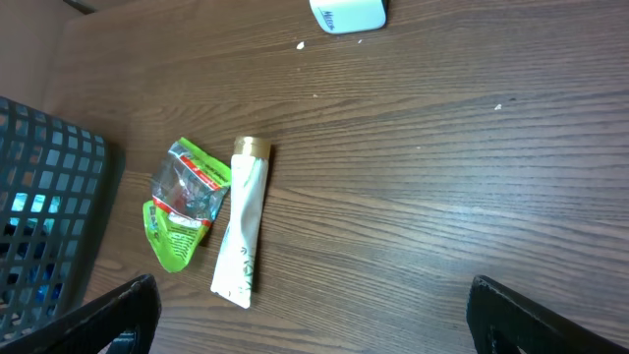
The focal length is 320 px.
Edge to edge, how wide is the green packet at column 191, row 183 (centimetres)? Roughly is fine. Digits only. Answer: 10
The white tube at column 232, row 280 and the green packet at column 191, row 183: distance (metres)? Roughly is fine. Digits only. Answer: 0.15
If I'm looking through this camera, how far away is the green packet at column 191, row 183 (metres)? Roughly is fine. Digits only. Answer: 0.46
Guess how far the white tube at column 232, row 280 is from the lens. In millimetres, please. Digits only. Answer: 401
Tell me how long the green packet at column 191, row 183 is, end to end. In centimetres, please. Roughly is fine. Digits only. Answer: 15
